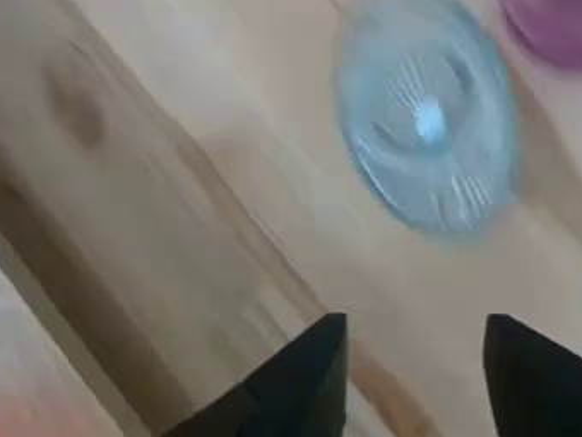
> I want to know how far point (362, 228) is from the camera. [cm] Tell me briefly.
21.5 cm, roughly.
> camera to point (124, 170) distance pls
[cm] Tell me briefly.
Estimated at 25.1 cm.
> please estimate depth for point (118, 31)
[cm] Tell me briefly.
Estimated at 25.0 cm.
> For point (209, 309) and point (267, 432), which is farther from the camera? Answer in a sentence.
The more distant is point (209, 309).
